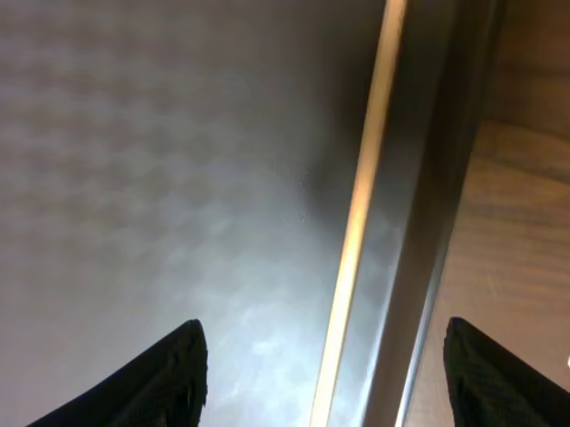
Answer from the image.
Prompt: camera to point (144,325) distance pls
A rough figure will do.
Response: 18 centimeters

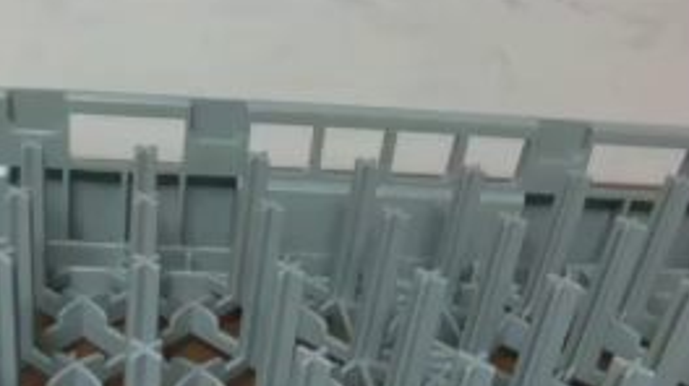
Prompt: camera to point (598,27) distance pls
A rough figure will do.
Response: 64 centimeters

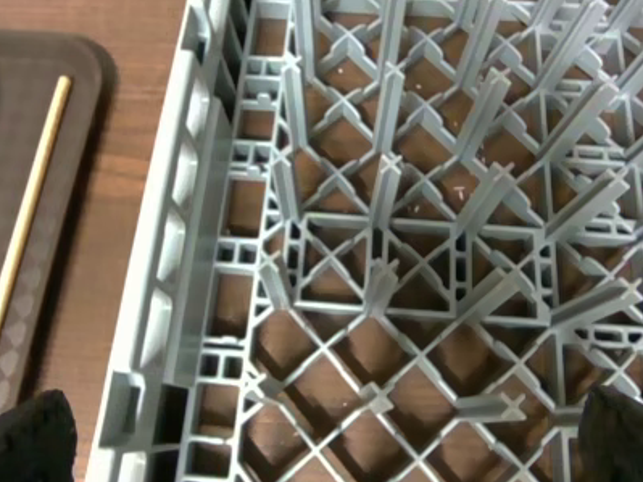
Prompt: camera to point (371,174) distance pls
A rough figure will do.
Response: 34 centimeters

